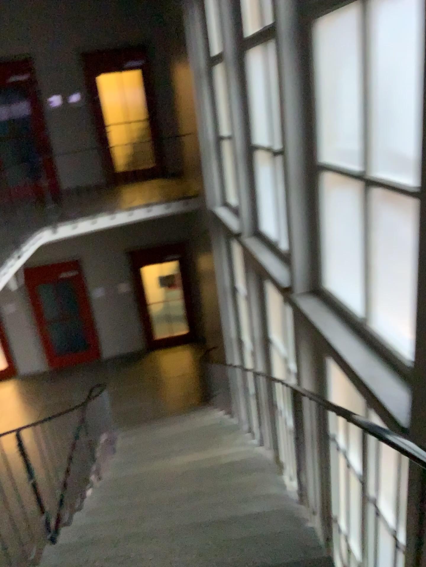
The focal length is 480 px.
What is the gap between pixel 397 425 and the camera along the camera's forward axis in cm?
209

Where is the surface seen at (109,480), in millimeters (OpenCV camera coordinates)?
(-946, 1866, 4363)

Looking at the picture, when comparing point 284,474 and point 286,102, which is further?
point 284,474

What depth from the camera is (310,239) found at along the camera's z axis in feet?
10.4

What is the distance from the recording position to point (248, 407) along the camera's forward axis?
16.0 feet

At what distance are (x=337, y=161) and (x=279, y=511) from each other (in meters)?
2.24

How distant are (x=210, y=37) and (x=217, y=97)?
54cm

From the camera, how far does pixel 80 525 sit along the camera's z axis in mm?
3229

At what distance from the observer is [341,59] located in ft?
9.16

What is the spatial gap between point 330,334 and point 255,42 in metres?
2.26

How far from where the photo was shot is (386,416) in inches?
83.9

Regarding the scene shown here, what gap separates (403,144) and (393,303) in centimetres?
77

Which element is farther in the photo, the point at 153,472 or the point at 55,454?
the point at 153,472

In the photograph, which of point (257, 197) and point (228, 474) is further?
point (257, 197)

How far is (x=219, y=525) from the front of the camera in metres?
2.92

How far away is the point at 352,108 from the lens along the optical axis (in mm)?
2750

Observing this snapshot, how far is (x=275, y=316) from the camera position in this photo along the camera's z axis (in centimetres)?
376

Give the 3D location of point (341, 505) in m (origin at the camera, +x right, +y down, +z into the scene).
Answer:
(0.97, 1.70, 3.56)

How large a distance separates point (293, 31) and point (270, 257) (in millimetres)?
1730

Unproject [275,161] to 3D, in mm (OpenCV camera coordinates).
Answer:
(582, -1068, 4391)

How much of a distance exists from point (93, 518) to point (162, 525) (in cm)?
59

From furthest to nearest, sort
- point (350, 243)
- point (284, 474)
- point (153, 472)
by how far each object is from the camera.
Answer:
1. point (153, 472)
2. point (284, 474)
3. point (350, 243)

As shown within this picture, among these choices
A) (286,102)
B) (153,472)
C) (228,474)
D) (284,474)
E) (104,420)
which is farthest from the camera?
(104,420)
